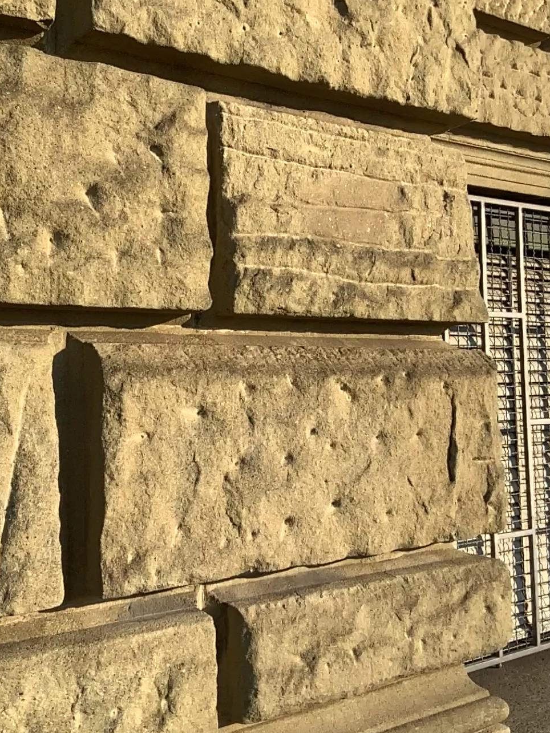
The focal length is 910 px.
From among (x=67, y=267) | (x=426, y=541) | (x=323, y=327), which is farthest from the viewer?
(x=426, y=541)

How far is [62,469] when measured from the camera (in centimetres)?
165

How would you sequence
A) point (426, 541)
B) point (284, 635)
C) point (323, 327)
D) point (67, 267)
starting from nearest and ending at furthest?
point (67, 267)
point (284, 635)
point (323, 327)
point (426, 541)

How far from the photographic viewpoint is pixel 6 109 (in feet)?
4.90

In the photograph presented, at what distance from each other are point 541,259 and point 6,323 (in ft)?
7.13

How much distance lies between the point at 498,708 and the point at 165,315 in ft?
4.26

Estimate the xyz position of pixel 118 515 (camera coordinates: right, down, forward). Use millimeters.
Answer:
(-275, 261, 1599)

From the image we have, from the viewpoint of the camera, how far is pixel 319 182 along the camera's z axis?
1962mm

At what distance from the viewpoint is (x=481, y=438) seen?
7.20ft

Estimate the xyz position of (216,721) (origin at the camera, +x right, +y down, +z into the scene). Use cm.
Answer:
(-11, 66, 173)

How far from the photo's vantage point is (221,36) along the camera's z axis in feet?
5.89

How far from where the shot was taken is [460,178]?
233 cm

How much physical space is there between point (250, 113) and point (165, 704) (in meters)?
1.16

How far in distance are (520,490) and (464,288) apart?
4.23ft

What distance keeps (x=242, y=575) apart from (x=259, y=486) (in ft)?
0.67

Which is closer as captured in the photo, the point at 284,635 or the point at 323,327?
the point at 284,635

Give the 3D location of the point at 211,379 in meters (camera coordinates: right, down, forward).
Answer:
(-0.12, 0.02, 1.73)

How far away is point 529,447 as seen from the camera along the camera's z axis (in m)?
3.27

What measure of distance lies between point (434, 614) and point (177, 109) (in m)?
1.22

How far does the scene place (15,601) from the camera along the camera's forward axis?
149 cm

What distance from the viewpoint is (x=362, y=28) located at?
2.03 m

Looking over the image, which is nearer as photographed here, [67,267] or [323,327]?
[67,267]
